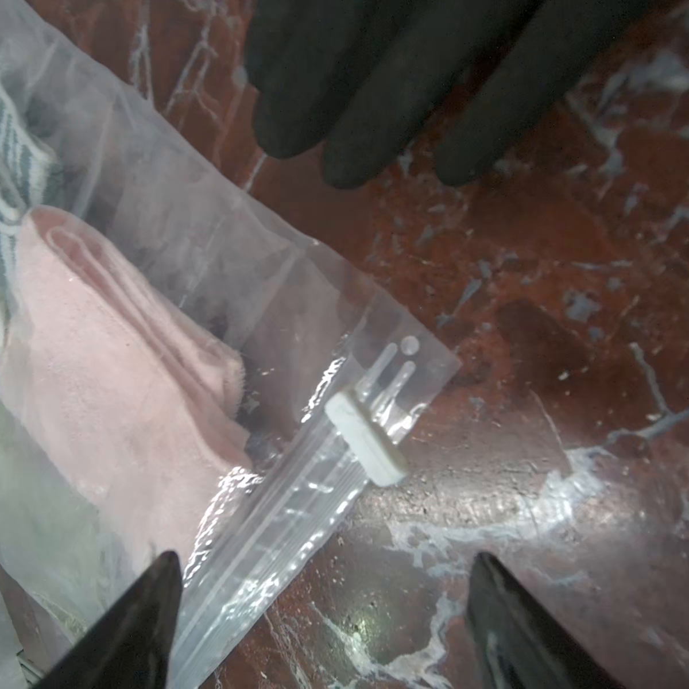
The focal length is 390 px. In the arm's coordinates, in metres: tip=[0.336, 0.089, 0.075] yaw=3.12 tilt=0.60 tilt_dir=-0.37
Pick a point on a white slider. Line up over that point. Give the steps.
White slider: at (364, 439)
Going straight down, the gripper lands at: (421, 446)
Offset right in the picture ≈ -0.008 m
Offset up in the picture ≈ 0.015 m
Picture right, in the arm's axes = (cos(yaw), sin(yaw)) = (cos(3.12), sin(3.12)) = (-1.000, 0.022)
Picture up, in the arm's axes = (-sin(yaw), cos(yaw)) = (-0.022, -1.000)
Move = offset right × picture right + offset up × picture up = -0.008 × (-1.000, 0.022) + 0.015 × (-0.022, -1.000) = (0.008, -0.015) m
Target = tip + move = (0.336, 0.089) + (0.008, -0.015) = (0.344, 0.074) m
Distance to move = √(0.008² + (-0.015)²) = 0.017 m
Lined up before the move (within 0.02 m)? 0.017 < 0.02, so yes
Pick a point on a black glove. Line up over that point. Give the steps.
Black glove: at (380, 91)
Going straight down, the gripper lands at: (421, 446)
Offset right in the picture ≈ -0.012 m
Offset up in the picture ≈ 0.110 m
Picture right, in the arm's axes = (cos(yaw), sin(yaw)) = (cos(3.12), sin(3.12)) = (-1.000, 0.022)
Picture up, in the arm's axes = (-sin(yaw), cos(yaw)) = (-0.022, -1.000)
Move = offset right × picture right + offset up × picture up = -0.012 × (-1.000, 0.022) + 0.110 × (-0.022, -1.000) = (0.010, -0.110) m
Target = tip + move = (0.336, 0.089) + (0.010, -0.110) = (0.346, -0.021) m
Distance to move = √(0.010² + (-0.110)²) = 0.110 m
Lined up before the move (within 0.02 m)? 0.110 ≥ 0.02, so no
